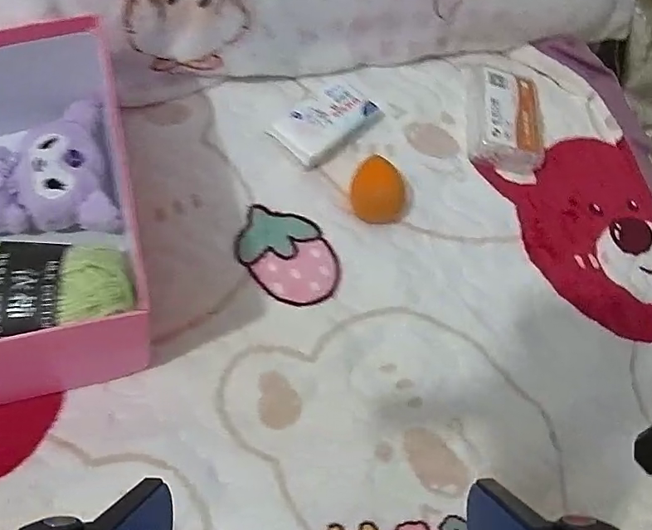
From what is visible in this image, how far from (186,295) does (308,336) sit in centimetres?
8.4

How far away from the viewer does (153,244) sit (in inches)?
15.98

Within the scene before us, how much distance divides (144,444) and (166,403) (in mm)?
29

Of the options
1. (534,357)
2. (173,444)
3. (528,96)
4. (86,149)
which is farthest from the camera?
(528,96)

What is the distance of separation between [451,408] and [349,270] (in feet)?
0.382

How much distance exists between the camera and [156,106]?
449mm

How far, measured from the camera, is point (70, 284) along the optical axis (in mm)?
309

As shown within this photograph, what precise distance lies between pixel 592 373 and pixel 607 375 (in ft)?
0.050

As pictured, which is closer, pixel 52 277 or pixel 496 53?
pixel 52 277

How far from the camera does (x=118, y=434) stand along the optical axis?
1.126ft

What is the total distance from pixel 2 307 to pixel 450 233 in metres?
0.314

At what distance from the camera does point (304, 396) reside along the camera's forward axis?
38.1 cm

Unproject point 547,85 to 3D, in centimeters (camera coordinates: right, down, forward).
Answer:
(21.4, -18.0, 56.2)

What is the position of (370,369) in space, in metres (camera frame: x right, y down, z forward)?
(0.029, 0.067, 0.399)

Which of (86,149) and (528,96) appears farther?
(528,96)

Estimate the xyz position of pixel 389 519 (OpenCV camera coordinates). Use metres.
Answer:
(0.040, 0.154, 0.355)

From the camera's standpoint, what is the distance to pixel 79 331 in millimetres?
270

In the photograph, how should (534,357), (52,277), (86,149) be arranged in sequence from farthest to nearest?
(534,357), (86,149), (52,277)

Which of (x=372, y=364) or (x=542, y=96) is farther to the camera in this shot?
(x=542, y=96)

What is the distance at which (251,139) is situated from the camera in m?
0.455

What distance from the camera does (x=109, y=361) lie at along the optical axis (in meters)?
0.324

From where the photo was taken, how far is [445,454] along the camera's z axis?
1.250ft

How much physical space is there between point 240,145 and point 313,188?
62mm
